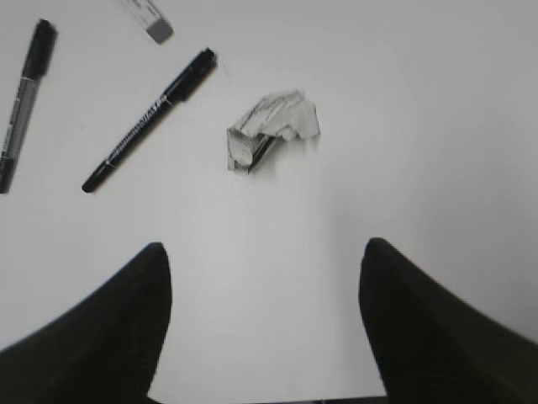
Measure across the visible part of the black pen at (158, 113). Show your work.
True size: about 13.6 cm
Edges: (86, 191), (214, 53)
Size in the image = sqrt((214 - 86)^2 + (191 - 53)^2) = 188 px
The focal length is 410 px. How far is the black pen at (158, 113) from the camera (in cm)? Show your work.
Distance from the camera = focal length * true size / size in the image = 410 * 13.6 / 188 = 29.7 cm
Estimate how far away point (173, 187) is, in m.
0.299
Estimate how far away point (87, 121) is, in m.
0.315
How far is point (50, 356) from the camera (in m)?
0.068
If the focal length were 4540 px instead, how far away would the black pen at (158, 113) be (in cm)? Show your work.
Distance from the camera = focal length * true size / size in the image = 4540 * 13.6 / 188 = 328.4 cm
